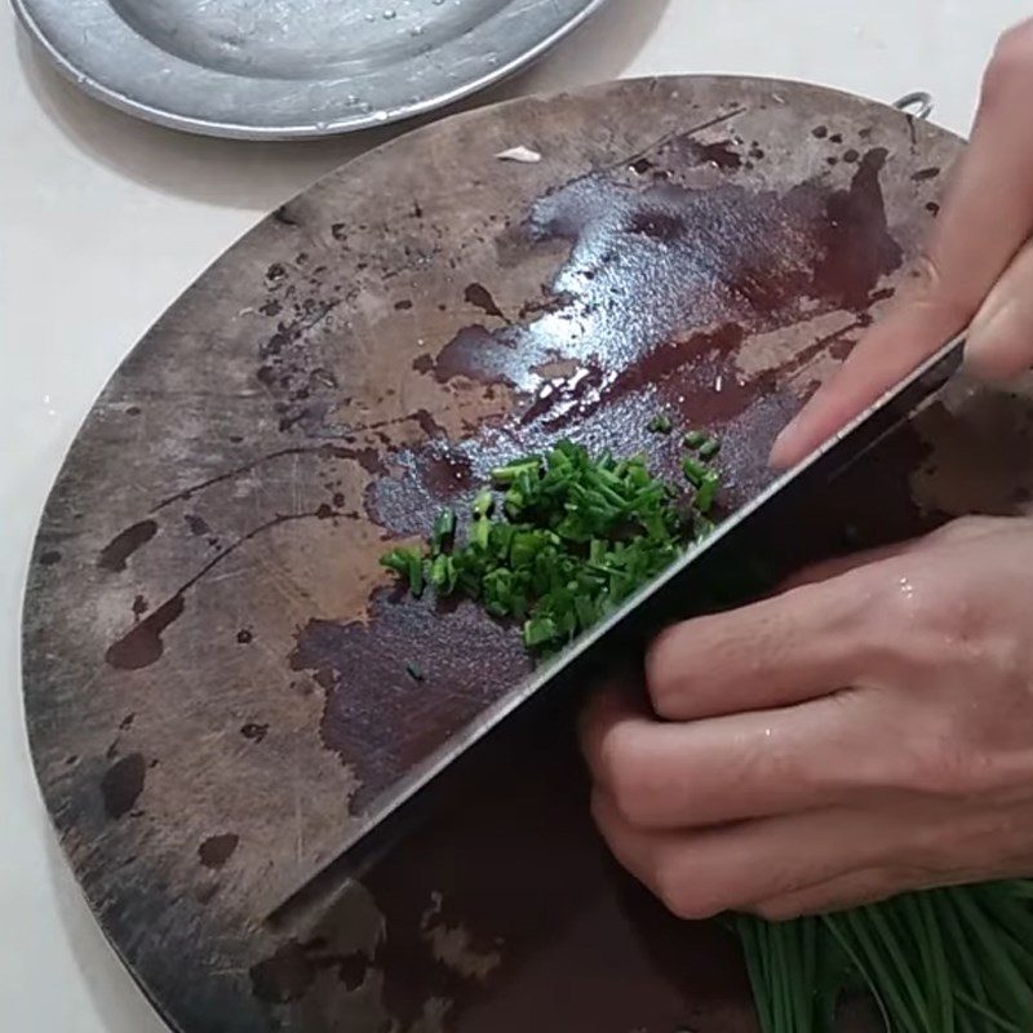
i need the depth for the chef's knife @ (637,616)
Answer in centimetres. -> 50.6 centimeters
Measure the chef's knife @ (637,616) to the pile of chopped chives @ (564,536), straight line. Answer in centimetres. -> 5.6 centimeters
